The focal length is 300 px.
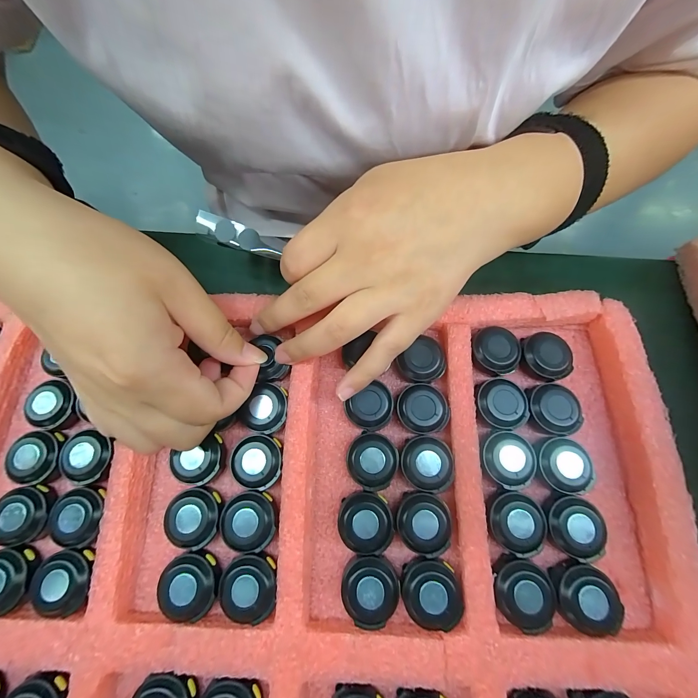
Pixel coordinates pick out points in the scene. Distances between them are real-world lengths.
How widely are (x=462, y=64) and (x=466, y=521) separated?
0.758 feet

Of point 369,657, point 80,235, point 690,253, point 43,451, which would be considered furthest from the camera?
point 690,253

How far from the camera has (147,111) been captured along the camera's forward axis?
0.187 m

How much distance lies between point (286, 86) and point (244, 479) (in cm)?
21.5

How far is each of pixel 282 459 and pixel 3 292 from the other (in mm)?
145

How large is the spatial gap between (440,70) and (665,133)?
0.164 metres

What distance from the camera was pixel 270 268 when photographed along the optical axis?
0.248 m

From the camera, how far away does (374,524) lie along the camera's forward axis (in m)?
0.161

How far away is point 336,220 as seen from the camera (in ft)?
0.478

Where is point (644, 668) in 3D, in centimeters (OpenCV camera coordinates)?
(13.7, 14.8, 13.9)

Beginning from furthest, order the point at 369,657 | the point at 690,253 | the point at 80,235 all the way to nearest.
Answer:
the point at 690,253, the point at 369,657, the point at 80,235

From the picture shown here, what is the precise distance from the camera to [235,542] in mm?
161

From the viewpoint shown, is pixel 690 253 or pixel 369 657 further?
pixel 690 253

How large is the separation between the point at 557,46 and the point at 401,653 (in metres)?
0.307

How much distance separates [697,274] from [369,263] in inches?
9.46

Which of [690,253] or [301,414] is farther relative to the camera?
[690,253]

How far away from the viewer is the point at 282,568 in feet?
0.511

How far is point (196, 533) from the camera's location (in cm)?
16.2

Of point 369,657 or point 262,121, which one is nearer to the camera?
point 369,657

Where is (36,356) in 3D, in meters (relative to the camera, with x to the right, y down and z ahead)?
(-0.209, 0.005, 0.201)

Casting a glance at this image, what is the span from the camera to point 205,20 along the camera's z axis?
0.457 ft

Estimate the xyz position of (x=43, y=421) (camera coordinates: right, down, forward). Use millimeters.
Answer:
(-185, 44, 182)

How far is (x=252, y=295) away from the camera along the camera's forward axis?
199 mm
